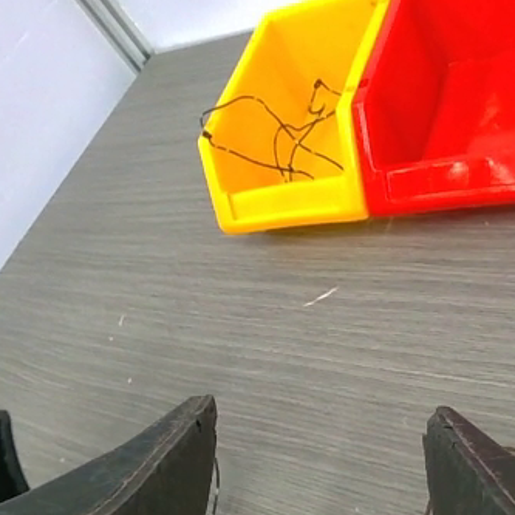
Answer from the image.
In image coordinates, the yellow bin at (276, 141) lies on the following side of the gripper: left.
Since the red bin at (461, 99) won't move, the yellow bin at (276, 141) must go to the right in the image to meet it.
